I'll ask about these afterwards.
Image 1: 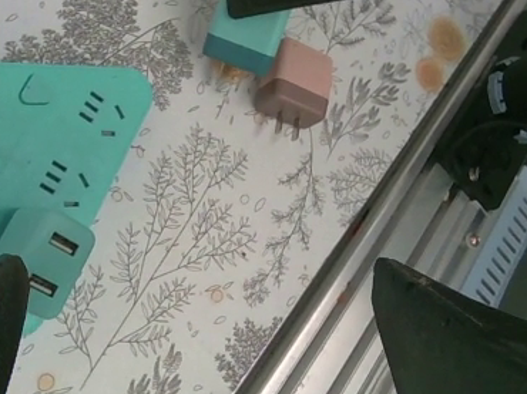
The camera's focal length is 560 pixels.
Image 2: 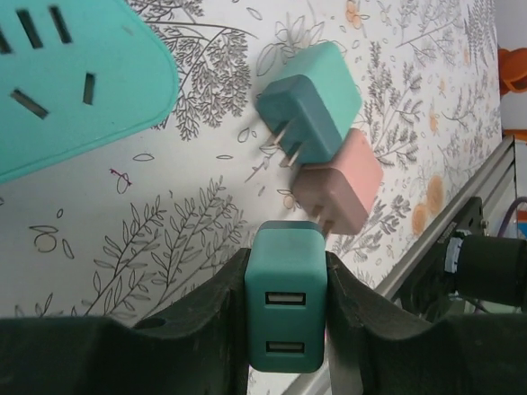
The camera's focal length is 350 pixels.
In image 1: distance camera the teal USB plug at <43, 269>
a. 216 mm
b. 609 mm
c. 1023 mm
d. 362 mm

a

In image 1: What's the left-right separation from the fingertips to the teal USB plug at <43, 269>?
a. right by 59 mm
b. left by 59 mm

b

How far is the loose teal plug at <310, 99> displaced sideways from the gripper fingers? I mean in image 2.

right by 10 mm

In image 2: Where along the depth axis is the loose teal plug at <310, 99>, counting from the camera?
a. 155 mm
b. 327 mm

a

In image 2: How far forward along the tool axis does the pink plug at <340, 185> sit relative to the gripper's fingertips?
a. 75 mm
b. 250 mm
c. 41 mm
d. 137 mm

c

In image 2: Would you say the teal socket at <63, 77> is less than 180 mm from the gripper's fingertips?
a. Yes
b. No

a

